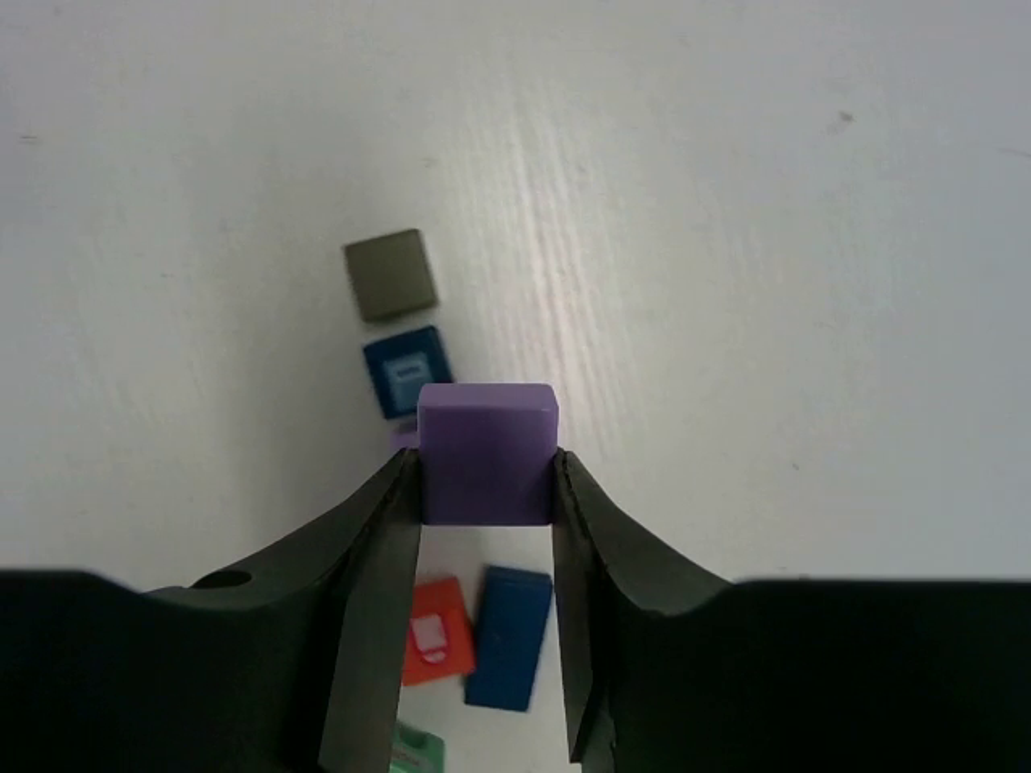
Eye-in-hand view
versus the purple block seen at (488, 435), is the green block seen at (424, 749) farther or closer in camera depth? Format: JSON Answer: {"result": "farther"}
The grey block seen at (389, 266) narrower than 6cm? Format: JSON Answer: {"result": true}
Is the purple block seen at (488, 435) too wide to fit between gripper fingers that open to 1.7cm? Format: JSON Answer: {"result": true}
Seen from the camera, does the purple block seen at (488, 435) have to move closer or farther to get over to the grey block seen at (389, 266)? Format: JSON Answer: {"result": "farther"}
Toward the purple block seen at (488, 435), does the blue block seen at (517, 596) need to move up or down in the image? Format: JSON Answer: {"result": "up"}
Going from the blue block seen at (517, 596) to the green block seen at (424, 749), what are the camera-frame left/right, up/down and forward/back distances? Give it in centimetres. Count right and up and forward as positive. Format: JSON Answer: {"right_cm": -4.1, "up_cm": -7.0, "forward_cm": 0.7}
